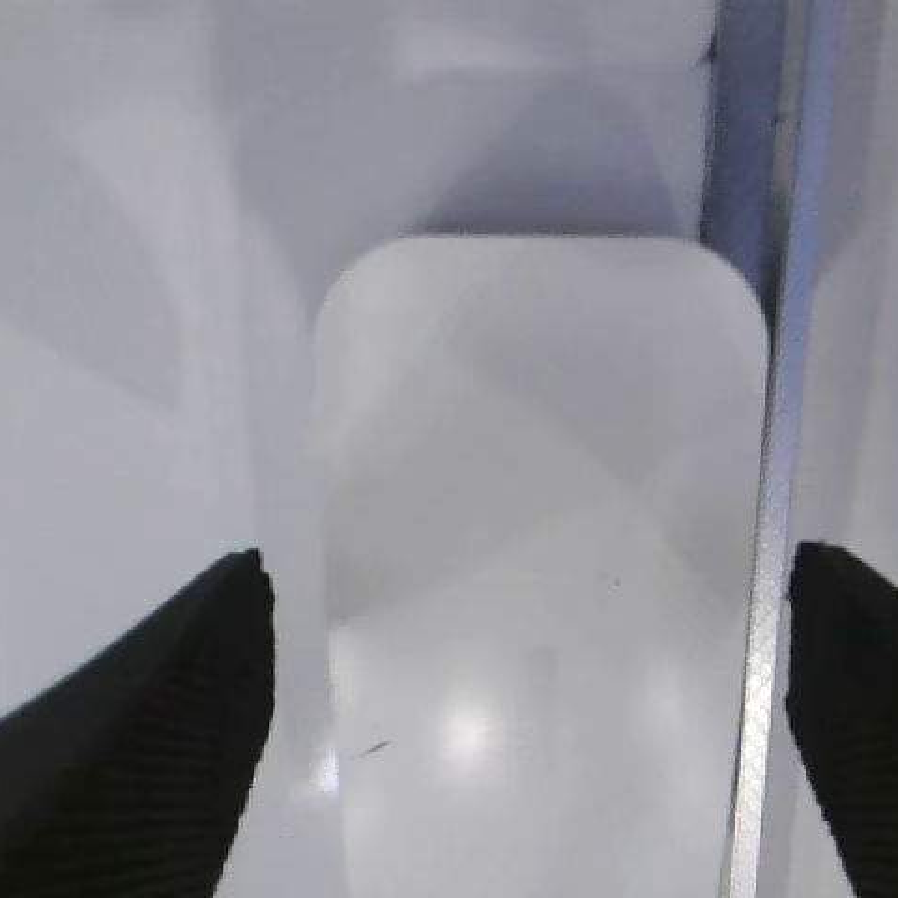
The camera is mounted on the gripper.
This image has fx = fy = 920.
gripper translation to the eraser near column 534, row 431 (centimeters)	right: 0.1, up: 1.9, forward: 1.3
